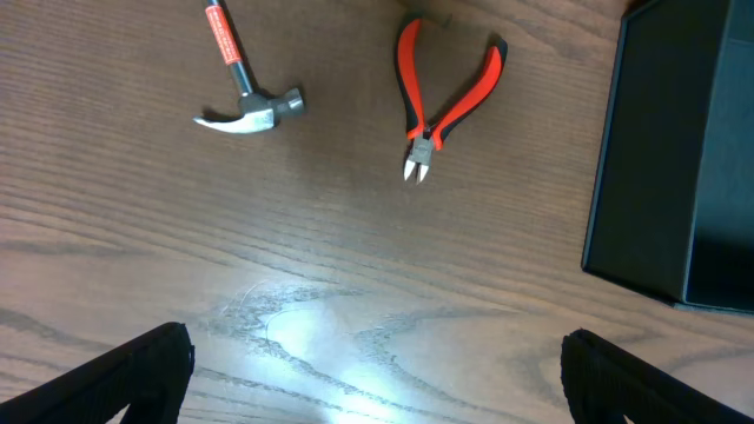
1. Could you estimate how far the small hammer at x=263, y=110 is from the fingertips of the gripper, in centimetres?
18 centimetres
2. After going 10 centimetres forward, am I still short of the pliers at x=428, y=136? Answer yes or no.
yes
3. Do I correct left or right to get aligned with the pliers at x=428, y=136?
right
